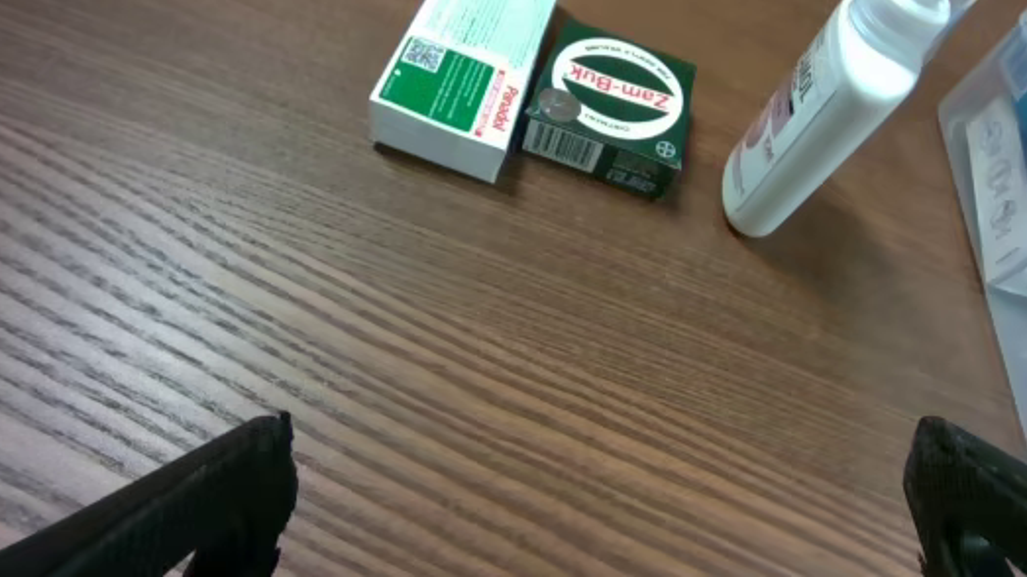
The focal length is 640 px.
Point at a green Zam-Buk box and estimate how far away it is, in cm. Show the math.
Position in the image: (609, 106)
Edge pixels: (540, 82), (685, 136)
Apparent size = √((685 − 540)² + (136 − 82)²) = 155 px
True size ≈ 6.2 cm
Depth = focal length × true size ÷ apparent size = 640 × 6.2 ÷ 155 = 25.6 cm
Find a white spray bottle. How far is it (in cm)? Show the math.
Position in the image: (859, 69)
Edge pixels: (823, 29), (906, 96)
Apparent size = √((906 − 823)² + (96 − 29)²) = 107 px
True size ≈ 3.4 cm
Depth = focal length × true size ÷ apparent size = 640 × 3.4 ÷ 107 = 20.3 cm
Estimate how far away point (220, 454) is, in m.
0.079
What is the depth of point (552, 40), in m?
0.300
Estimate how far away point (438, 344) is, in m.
0.211
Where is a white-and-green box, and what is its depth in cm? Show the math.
Position in the image: (452, 87)
Edge pixels: (409, 27), (531, 71)
Apparent size = √((531 − 409)² + (71 − 27)²) = 130 px
True size ≈ 4.9 cm
Depth = focal length × true size ÷ apparent size = 640 × 4.9 ÷ 130 = 24.1 cm
